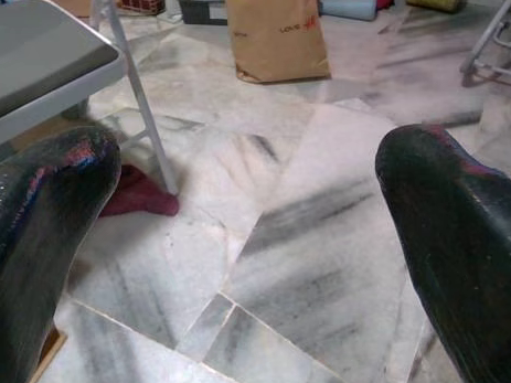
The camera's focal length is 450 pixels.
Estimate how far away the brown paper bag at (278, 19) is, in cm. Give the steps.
Actual size ≈ 24.4 cm
Edge pixels: (229, 29), (316, 13)
Size in the image = √((316 - 229)² + (29 - 13)²) = 88 px
Distance = focal length × actual size / size in the image = 450 × 24.4 / 88 = 124.8 cm
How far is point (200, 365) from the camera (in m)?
0.756
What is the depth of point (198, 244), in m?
0.926
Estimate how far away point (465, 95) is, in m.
1.201
